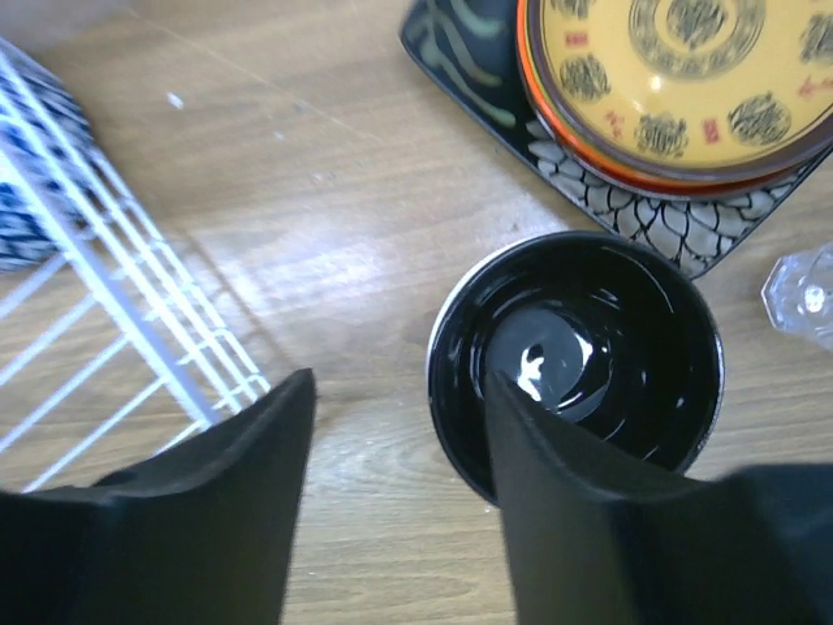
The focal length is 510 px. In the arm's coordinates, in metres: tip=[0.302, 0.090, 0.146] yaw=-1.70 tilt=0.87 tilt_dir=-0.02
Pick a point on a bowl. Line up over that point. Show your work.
Bowl: at (600, 328)
Spot straight below the gripper: (421, 364)
Offset right in the picture ≈ 0.077 m
Offset up in the picture ≈ 0.011 m
Picture right, in the arm's axes = (cos(yaw), sin(yaw)) = (cos(-1.70), sin(-1.70)) = (-0.129, -0.992)
Picture up, in the arm's axes = (-sin(yaw), cos(yaw)) = (0.992, -0.129)
Move = offset right · picture right + offset up · picture up = 0.077 · (-0.129, -0.992) + 0.011 · (0.992, -0.129) = (0.001, -0.078) m
Goal = tip + move = (0.302, 0.090) + (0.001, -0.078) = (0.303, 0.012) m
Length of the move = √(0.001² + (-0.078)²) = 0.078 m
Lined up before moving (within 0.02 m)? 0.078 ≥ 0.02, so no
